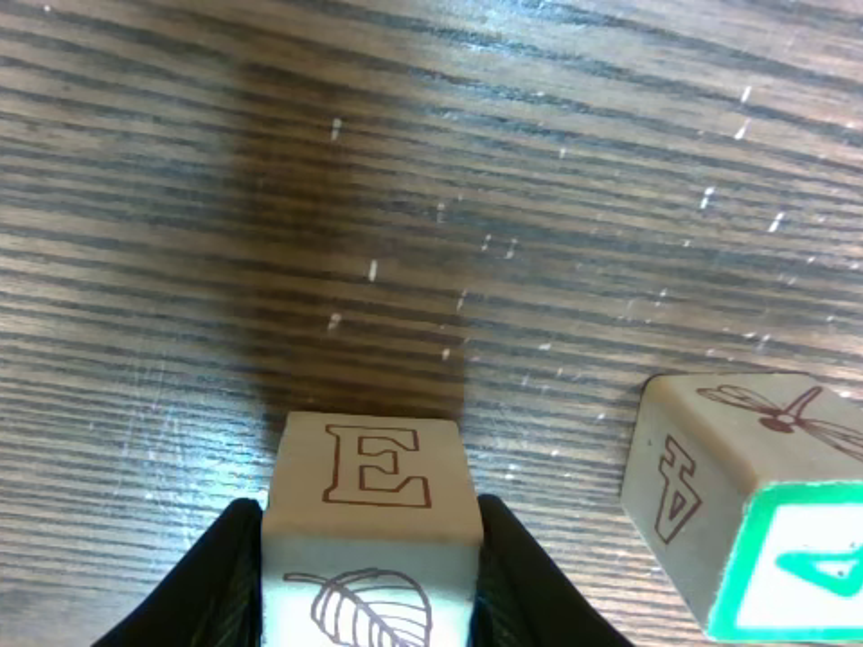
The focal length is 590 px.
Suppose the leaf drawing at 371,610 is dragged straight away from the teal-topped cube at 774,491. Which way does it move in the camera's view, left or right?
Left.
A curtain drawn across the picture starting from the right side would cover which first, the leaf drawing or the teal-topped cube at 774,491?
The teal-topped cube.
